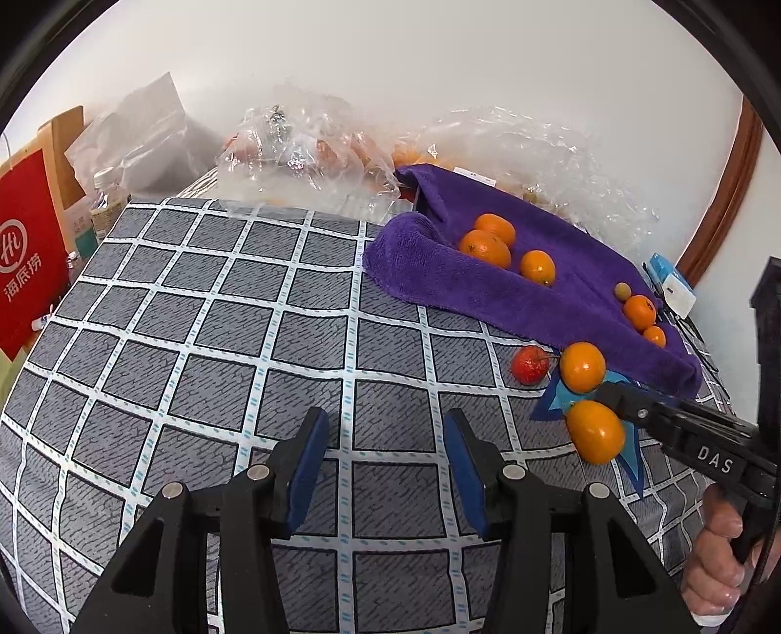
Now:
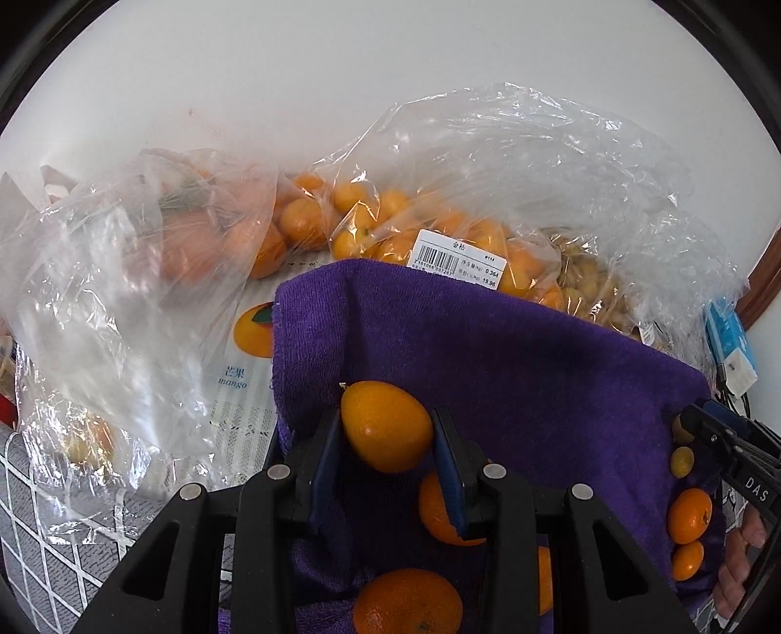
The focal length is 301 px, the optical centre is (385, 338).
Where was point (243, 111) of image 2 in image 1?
[354, 103]
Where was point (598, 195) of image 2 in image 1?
[545, 165]
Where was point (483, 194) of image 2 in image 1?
[483, 158]
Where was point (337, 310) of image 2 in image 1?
[431, 174]
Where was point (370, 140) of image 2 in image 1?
[433, 126]
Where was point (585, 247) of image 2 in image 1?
[537, 190]
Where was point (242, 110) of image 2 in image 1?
[353, 102]
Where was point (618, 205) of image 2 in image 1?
[558, 171]
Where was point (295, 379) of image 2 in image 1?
[424, 178]
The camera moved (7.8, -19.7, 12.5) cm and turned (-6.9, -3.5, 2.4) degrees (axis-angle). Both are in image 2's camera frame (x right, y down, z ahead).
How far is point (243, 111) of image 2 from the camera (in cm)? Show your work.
In image 1: (354, 103)
Lens distortion: too large to triangulate
Depth by eye ≈ 18.0 cm
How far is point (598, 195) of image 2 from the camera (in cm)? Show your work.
In image 1: (545, 165)
Lens distortion: too large to triangulate
Depth by eye ≈ 18.1 cm
